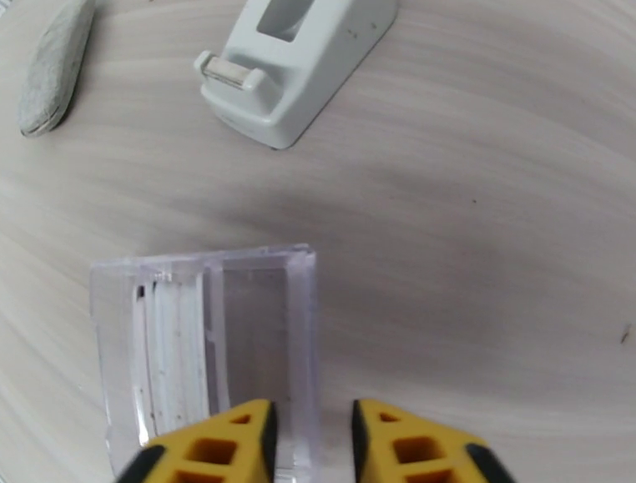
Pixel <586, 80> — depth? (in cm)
13.9 cm
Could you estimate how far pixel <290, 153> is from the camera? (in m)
0.161 m
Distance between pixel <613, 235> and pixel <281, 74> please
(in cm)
18.1 cm
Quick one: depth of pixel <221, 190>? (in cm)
16.4 cm
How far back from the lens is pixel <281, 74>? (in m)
0.136 m
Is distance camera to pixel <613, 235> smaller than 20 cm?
yes
